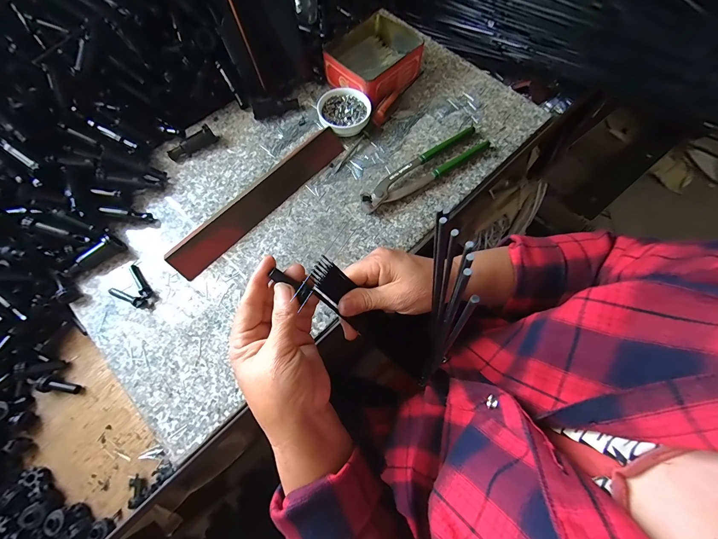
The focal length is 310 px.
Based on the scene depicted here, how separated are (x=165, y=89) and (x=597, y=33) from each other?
60.4 cm

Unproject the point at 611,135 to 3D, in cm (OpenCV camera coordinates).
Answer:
(110.3, -58.7, 134.5)

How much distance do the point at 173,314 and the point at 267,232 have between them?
0.462 ft

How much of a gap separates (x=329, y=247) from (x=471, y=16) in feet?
1.597

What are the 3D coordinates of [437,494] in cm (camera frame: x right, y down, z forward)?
(5.7, 16.2, 22.1)

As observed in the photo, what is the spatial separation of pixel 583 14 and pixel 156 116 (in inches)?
25.21

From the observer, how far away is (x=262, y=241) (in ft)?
1.242

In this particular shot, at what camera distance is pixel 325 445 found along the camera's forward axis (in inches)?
9.28

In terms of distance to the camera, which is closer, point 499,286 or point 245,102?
point 499,286

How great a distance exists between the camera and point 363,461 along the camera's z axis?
0.832 ft

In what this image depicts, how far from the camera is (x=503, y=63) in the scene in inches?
19.47

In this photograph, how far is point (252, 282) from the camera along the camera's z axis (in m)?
0.248

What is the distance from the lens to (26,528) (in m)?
0.276

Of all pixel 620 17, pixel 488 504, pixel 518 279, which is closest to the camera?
pixel 488 504

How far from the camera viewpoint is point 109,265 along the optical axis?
14.50 inches

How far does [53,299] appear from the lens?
1.112ft

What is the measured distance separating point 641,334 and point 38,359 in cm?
56.5

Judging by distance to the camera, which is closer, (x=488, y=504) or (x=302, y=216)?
(x=488, y=504)

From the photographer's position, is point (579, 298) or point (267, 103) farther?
point (267, 103)

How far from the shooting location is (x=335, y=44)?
0.461 meters

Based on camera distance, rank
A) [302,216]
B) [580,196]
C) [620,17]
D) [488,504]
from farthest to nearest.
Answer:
[580,196]
[620,17]
[302,216]
[488,504]

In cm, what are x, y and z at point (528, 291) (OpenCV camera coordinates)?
(17.4, 2.3, 31.6)

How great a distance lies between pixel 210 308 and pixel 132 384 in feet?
0.345
